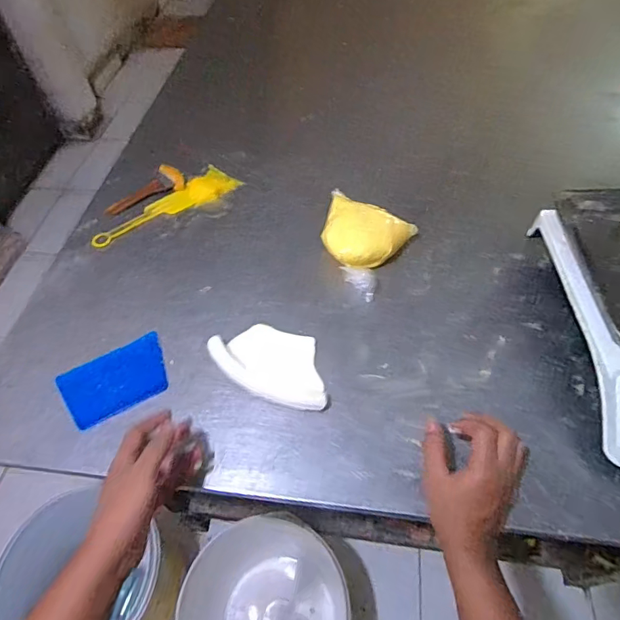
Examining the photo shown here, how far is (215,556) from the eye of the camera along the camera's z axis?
1.212 metres

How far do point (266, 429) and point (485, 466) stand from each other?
23.9 cm

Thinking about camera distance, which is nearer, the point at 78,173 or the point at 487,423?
the point at 487,423

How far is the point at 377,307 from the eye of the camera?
633 millimetres

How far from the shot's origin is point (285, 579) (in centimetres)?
119.9

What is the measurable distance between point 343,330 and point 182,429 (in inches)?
9.21

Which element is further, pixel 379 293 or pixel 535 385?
pixel 379 293

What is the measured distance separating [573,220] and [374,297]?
0.268 metres

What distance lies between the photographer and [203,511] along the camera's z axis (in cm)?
108.9

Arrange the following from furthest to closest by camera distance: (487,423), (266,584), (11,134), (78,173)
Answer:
(78,173), (11,134), (266,584), (487,423)

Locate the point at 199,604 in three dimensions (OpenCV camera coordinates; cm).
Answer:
(-26.7, 70.3, 117.0)

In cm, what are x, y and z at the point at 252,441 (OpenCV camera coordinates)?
(-6.7, 14.9, 54.5)

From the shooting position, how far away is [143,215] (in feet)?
2.480

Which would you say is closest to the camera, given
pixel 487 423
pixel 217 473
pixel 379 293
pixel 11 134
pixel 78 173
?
pixel 487 423

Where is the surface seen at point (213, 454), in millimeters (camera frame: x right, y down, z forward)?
(-110, 162, 535)

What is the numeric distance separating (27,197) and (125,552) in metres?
1.970

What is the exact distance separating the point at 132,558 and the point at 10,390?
30.2 cm

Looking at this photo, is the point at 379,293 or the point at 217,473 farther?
the point at 379,293

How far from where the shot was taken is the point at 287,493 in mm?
518

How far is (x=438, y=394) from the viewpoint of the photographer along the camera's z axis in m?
0.553

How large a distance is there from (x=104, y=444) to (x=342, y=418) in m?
0.278

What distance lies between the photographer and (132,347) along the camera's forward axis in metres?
0.613

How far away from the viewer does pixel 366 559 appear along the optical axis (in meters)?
1.202
